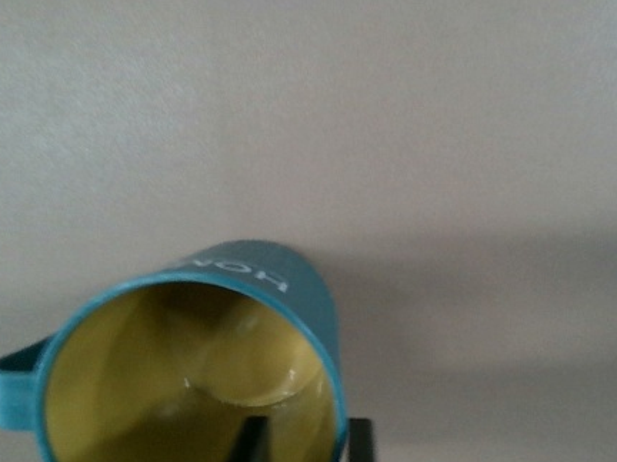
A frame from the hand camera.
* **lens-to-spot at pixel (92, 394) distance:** 169 mm
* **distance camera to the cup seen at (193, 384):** 238 mm
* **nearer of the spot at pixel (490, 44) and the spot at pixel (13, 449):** the spot at pixel (490, 44)
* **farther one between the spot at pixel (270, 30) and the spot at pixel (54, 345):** the spot at pixel (270, 30)
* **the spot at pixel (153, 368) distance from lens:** 215 mm
